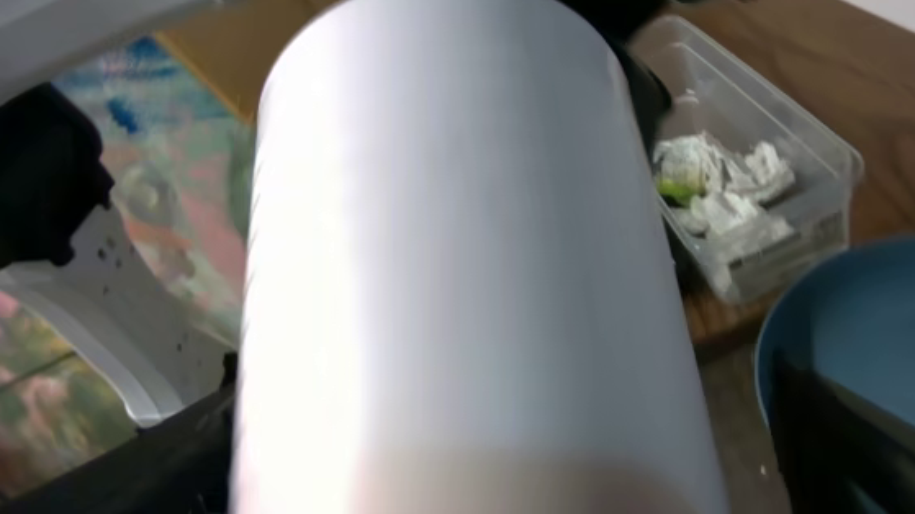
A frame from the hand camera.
(1) I need to line up with the cup at pixel (x=457, y=252). How far sideways? Answer in a sentence.
Solution: It's 0.7 centimeters to the left.
(2) What distance is the cup at pixel (x=457, y=252) from the camera at? Answer in a sentence.
Solution: The cup at pixel (x=457, y=252) sits about 6.6 centimeters away.
(3) Operator check: the green packet at pixel (x=676, y=189) left or right of TCP? Tell me briefly.
Solution: Right!
(4) Forward distance along the tool axis, fingertips to the green packet at pixel (x=676, y=189)? Tell me briefly.
Solution: 40.0 centimeters forward.
